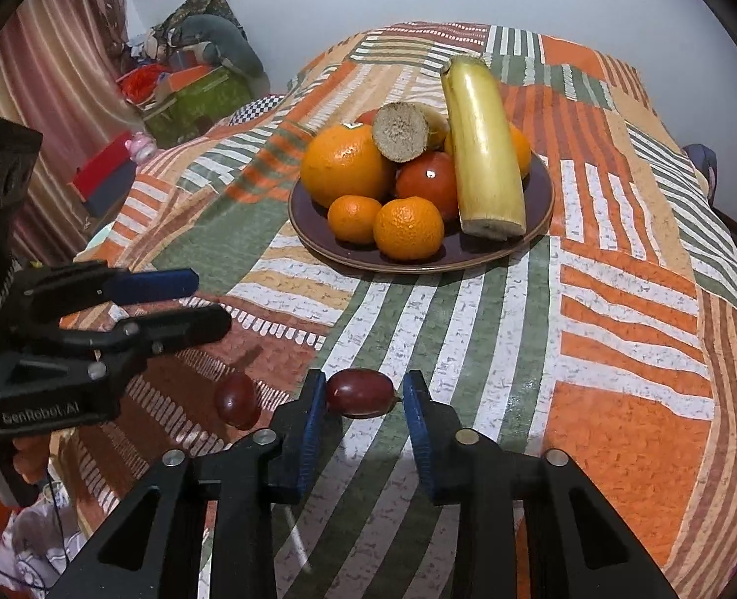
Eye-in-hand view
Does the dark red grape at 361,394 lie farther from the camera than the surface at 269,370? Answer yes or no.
no
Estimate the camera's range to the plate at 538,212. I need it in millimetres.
159 millimetres
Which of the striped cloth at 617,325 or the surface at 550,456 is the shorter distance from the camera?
the surface at 550,456
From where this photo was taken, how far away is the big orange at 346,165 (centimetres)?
17.2 centimetres
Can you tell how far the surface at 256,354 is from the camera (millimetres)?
152 millimetres
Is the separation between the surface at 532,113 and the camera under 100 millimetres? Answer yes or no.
no
